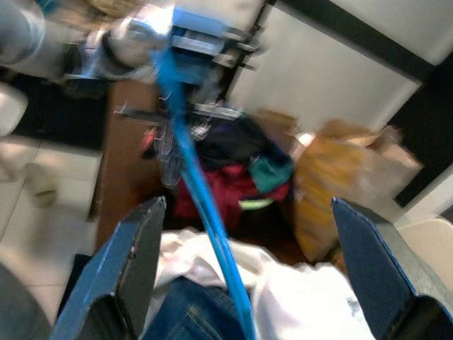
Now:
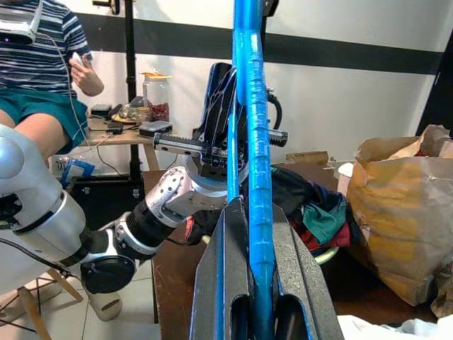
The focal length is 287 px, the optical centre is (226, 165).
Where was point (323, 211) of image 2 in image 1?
[270, 166]
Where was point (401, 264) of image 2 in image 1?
[315, 229]
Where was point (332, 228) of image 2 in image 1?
[272, 183]
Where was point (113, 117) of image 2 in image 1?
[93, 2]
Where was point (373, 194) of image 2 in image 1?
[317, 167]
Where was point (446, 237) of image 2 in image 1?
hidden
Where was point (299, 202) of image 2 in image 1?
[253, 151]
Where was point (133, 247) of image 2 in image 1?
moved
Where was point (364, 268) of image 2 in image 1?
[286, 224]
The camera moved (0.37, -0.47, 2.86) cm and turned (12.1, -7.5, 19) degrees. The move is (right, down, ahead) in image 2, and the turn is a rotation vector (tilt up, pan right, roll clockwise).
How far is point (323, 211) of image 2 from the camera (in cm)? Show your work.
Match in image 1: (270, 166)
Lens distortion: small
Corrected for the turn = (270, 166) rotated by (-12.1, 7.5, -19) degrees = (318, 206)
Shift in x = 318 - 323 = -5 px, too small to triangulate
Depth ≈ 52.2 cm
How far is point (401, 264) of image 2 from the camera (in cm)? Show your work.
Match in image 1: (315, 229)
Lens distortion: small
Corrected for the turn = (315, 229) rotated by (-12.1, 7.5, -19) degrees = (394, 257)
Shift in x = 394 - 401 = -7 px, too small to triangulate
Depth ≈ 47.3 cm
